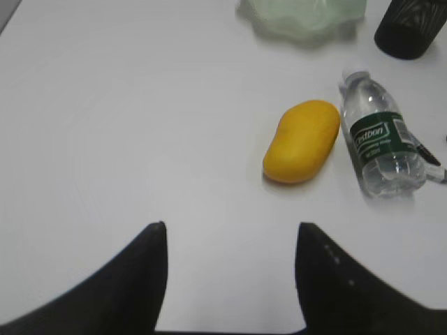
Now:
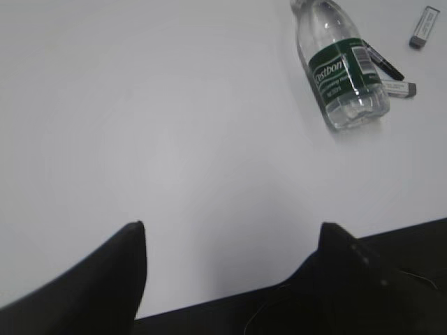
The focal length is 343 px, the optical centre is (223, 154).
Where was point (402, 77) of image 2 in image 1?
[438, 164]
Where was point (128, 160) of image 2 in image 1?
[167, 176]
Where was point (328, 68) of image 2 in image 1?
[369, 132]
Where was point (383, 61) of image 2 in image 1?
[420, 145]
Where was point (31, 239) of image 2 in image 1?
[56, 223]
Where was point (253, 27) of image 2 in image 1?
[302, 96]
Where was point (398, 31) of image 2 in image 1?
[436, 126]
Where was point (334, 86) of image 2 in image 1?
[373, 148]
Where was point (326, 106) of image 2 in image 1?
[363, 167]
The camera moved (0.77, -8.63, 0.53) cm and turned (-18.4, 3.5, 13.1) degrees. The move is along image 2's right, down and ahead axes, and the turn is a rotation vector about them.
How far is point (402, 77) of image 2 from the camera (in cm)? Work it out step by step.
Same point in image 1: (438, 164)
Lens distortion: small
Corrected for the turn = (438, 164) rotated by (18.4, -3.5, -13.1) degrees = (407, 4)
Parallax in y = 4 − 77 = -73 px
Pixels from centre = 4 − 154 = -150 px
Depth = (focal length × move down − pixels from centre × move ahead) ÷ parallax = (343 × (-8.63) − (-150) × 0.53) ÷ (-73) = (-2960.09 − (-79.5)) ÷ (-73) = -2880.59 ÷ (-73) = 39.5 cm
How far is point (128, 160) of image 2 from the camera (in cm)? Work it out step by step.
Same point in image 1: (167, 176)
Lens distortion: small
Corrected for the turn = (167, 176) rotated by (18.4, -3.5, -13.1) degrees = (137, 80)
Parallax in y = 80 − 160 = -80 px
Pixels from centre = 80 − 154 = -74 px
Depth = (focal length × move down − pixels from centre × move ahead) ÷ parallax = (343 × (-8.63) − (-74) × 0.53) ÷ (-80) = (-2960.09 − (-39.22)) ÷ (-80) = -2920.87 ÷ (-80) = 36.5 cm
